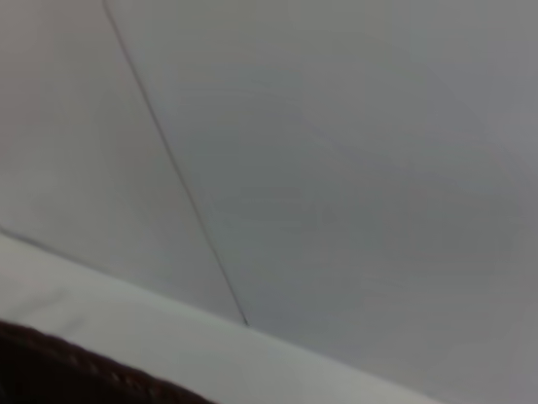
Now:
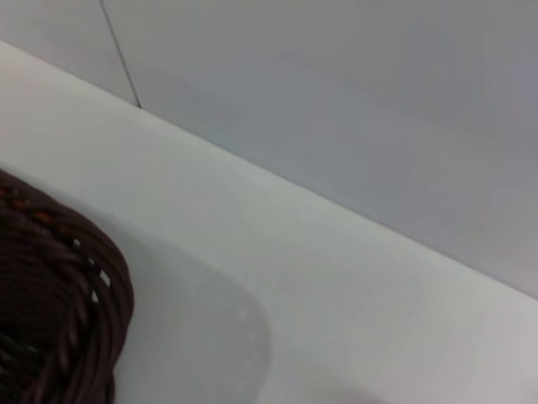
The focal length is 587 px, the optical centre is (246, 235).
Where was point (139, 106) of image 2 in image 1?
[247, 325]
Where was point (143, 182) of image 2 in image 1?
[252, 381]
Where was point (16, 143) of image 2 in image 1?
[160, 361]
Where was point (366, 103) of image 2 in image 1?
[397, 317]
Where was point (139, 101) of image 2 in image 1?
[247, 322]
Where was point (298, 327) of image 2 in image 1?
out of view
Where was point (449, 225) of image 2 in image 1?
[482, 396]
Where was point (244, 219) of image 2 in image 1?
out of view
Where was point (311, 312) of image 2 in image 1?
out of view
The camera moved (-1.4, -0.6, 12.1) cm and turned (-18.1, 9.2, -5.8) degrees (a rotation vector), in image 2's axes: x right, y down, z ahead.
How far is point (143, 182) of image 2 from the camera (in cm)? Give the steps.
In image 1: (252, 381)
Lens distortion: small
Without the rotation = (252, 381) rotated by (18.1, -9.2, 5.8) degrees = (152, 188)
Disparity in x = 152 - 143 = 9 px, too small to triangulate
Depth ~ 33.1 cm
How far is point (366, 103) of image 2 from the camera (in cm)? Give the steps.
In image 1: (397, 317)
Lens distortion: small
Without the rotation = (397, 317) rotated by (18.1, -9.2, 5.8) degrees = (300, 140)
Disparity in x = 300 - 366 = -66 px
Pixels from centre = 300 - 246 = 54 px
Depth = (focal length * move right - pixels from centre * move ahead) / disparity = (587 * (-1.4) - 54 * 12.1) / (-66) = (-821.8 - 653.4) / (-66) = -1475.2 / (-66) = 22.4 cm
